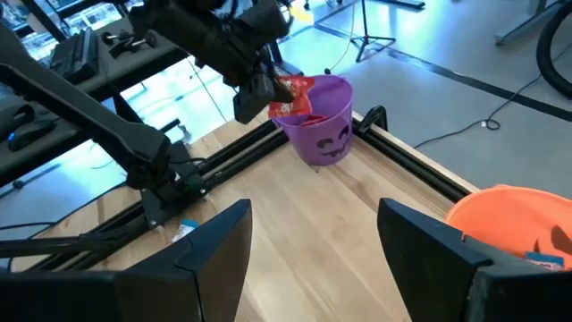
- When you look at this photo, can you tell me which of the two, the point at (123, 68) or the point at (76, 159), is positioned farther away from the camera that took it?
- the point at (76, 159)
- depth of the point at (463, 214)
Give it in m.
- approx. 0.31 m
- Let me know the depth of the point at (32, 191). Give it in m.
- approx. 2.37 m
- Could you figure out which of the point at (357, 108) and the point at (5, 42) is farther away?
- the point at (357, 108)
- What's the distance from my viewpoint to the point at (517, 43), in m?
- approx. 2.00 m
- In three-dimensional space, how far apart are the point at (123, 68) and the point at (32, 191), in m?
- approx. 2.34 m
